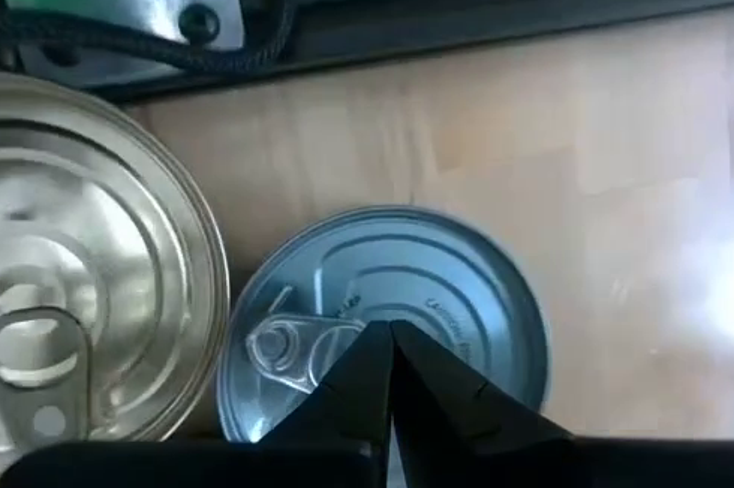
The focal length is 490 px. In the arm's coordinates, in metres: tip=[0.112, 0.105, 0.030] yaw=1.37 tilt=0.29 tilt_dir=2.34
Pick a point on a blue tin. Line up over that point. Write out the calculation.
Blue tin: at (444, 294)
Where the gripper would land: (358, 306)
Offset right in the picture ≈ 0.021 m
Offset up in the picture ≈ 0.006 m
Picture right, in the arm's axes = (cos(yaw), sin(yaw)) = (cos(1.37), sin(1.37)) = (0.199, 0.980)
Picture up, in the arm's axes = (-sin(yaw), cos(yaw)) = (-0.980, 0.199)
Move = offset right × picture right + offset up × picture up = 0.021 × (0.199, 0.980) + 0.006 × (-0.980, 0.199) = (-0.002, 0.022) m
New position = tip + move = (0.112, 0.105) + (-0.002, 0.022) = (0.110, 0.127) m
Length of the move = √((-0.002)² + 0.022²) = 0.022 m
Lined up to begin with (within 0.02 m)? 0.022 ≥ 0.02, so no
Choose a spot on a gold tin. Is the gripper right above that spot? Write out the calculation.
Gold tin: at (32, 271)
Where the gripper would land: (358, 306)
Offset right in the picture ≈ -0.091 m
Offset up in the picture ≈ 0.014 m
Picture right, in the arm's axes = (cos(yaw), sin(yaw)) = (cos(1.37), sin(1.37)) = (0.199, 0.980)
Picture up, in the arm's axes = (-sin(yaw), cos(yaw)) = (-0.980, 0.199)
Move = offset right × picture right + offset up × picture up = -0.091 × (0.199, 0.980) + 0.014 × (-0.980, 0.199) = (-0.032, -0.086) m
New position = tip + move = (0.112, 0.105) + (-0.032, -0.086) = (0.080, 0.019) m
Length of the move = √((-0.032)² + (-0.086)²) = 0.092 m
Lined up (within 0.02 m)? 0.092 ≥ 0.02, so no
